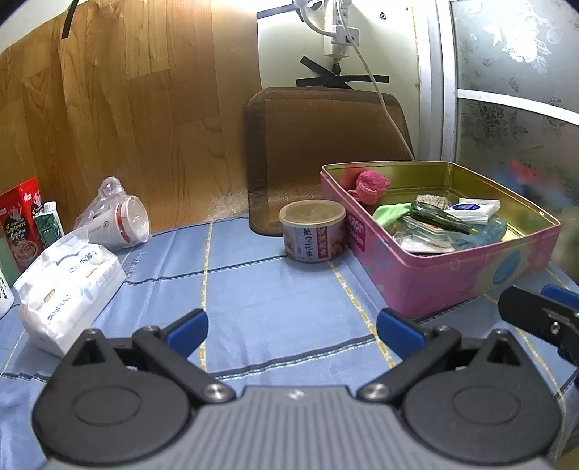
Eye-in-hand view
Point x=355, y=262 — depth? 12.8 in
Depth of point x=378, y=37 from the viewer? 18.2 in
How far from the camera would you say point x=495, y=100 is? 15.5 in
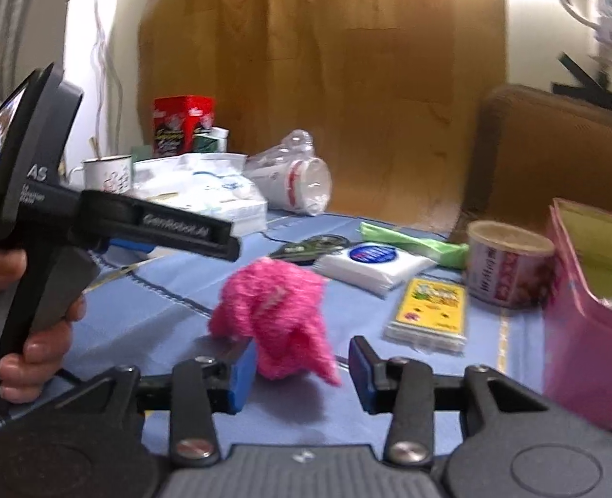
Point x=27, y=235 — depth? 5.5 in
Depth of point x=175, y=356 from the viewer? 8.1 in
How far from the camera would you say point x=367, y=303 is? 10.8 in
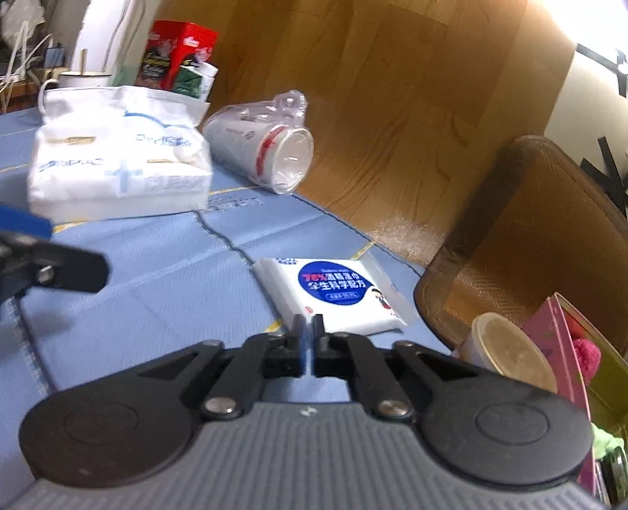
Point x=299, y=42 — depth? 14.1 in
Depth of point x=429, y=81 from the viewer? 12.2 in
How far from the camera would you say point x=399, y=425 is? 2.0 in
